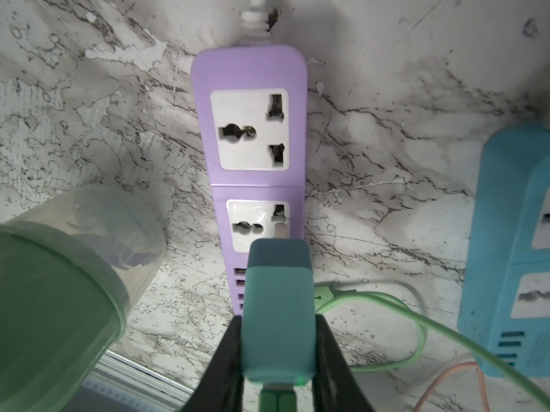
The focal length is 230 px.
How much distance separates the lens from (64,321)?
0.354 ft

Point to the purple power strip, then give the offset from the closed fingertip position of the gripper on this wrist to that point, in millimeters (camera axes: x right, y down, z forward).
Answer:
(248,71), offset (-12, -97, -7)

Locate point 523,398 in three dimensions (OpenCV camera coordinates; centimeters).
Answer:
(23.5, 17.0, 22.1)

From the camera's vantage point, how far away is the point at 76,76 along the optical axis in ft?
0.43

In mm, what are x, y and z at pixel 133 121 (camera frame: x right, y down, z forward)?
(-86, -48, 141)

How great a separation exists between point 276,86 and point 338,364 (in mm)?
93

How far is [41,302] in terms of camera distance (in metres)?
0.10

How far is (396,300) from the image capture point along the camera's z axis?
182 mm

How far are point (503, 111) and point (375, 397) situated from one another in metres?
0.25

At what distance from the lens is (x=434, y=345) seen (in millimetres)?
203

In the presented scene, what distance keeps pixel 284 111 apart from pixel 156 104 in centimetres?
8.5

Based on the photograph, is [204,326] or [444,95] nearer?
[444,95]

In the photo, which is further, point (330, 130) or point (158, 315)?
point (158, 315)

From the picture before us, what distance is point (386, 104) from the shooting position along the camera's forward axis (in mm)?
117

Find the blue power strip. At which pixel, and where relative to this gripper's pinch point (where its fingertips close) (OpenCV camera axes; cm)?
(499,250), offset (11.9, -2.6, 2.7)

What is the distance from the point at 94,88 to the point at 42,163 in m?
0.08

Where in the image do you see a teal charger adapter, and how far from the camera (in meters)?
(278, 285), 0.085 meters

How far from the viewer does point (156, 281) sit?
21.3 cm

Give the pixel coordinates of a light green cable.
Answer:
(402, 310)

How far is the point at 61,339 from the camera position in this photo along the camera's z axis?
10.6 cm

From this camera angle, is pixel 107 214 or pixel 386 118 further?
pixel 107 214
